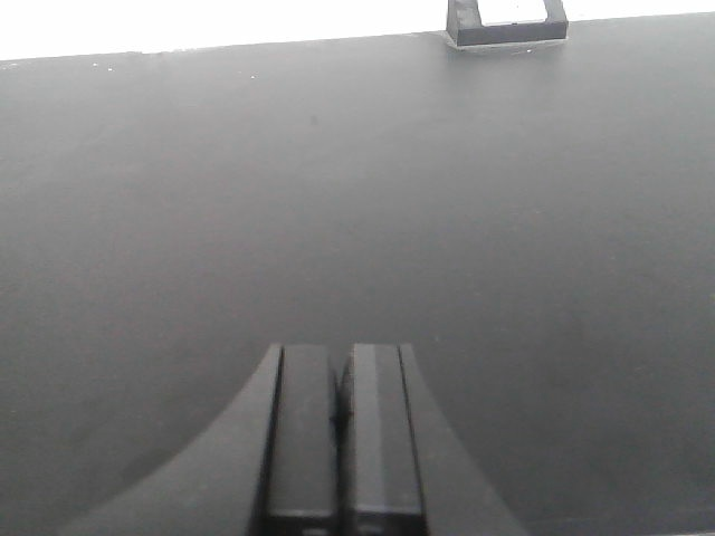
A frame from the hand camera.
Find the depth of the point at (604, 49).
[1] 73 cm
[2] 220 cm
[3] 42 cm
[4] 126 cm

[1]

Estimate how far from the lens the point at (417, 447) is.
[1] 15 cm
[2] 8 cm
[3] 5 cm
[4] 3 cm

[2]

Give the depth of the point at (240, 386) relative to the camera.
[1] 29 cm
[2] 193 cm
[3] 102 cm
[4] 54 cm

[1]

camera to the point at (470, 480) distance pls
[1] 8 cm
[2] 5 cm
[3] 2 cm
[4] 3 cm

[1]

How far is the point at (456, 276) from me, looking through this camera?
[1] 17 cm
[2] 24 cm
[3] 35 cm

[3]

